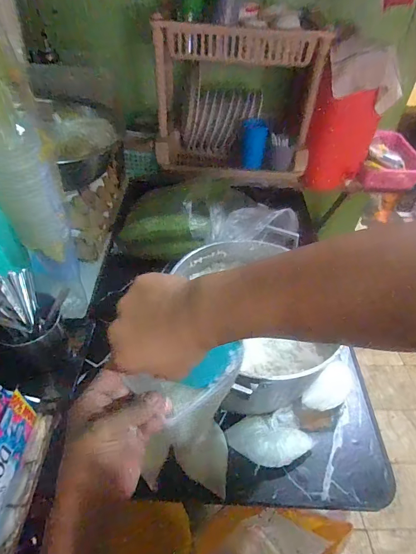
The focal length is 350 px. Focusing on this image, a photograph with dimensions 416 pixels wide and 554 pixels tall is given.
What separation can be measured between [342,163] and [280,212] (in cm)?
31.1

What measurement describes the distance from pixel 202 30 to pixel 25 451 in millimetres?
970

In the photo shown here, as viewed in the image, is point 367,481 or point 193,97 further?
point 193,97

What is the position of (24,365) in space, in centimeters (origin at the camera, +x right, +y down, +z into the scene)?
(-30.5, 14.8, 58.1)

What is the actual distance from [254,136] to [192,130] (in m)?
0.202

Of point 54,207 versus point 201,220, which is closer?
point 54,207

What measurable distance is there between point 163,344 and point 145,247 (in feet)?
2.112

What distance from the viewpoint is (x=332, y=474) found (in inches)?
22.52

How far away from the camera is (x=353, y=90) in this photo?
89.1 centimetres

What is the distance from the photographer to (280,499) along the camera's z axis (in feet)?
1.788

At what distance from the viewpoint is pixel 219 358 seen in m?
0.324

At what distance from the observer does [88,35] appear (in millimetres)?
935

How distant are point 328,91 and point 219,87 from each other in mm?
309

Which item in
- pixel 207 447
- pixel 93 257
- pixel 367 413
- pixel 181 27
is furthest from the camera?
pixel 181 27

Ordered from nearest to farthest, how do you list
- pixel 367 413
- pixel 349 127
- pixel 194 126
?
pixel 367 413, pixel 349 127, pixel 194 126

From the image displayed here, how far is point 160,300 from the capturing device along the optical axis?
0.875 feet

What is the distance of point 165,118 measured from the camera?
1031mm

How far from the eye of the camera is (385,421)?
4.316 ft

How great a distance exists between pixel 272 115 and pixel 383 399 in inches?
43.92

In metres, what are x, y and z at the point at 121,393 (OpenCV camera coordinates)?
(-0.080, 0.107, 0.322)

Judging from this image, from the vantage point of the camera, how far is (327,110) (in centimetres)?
94.9

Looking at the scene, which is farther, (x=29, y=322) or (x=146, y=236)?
(x=146, y=236)

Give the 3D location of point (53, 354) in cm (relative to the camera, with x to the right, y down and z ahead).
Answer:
(-26.8, 13.5, 60.9)
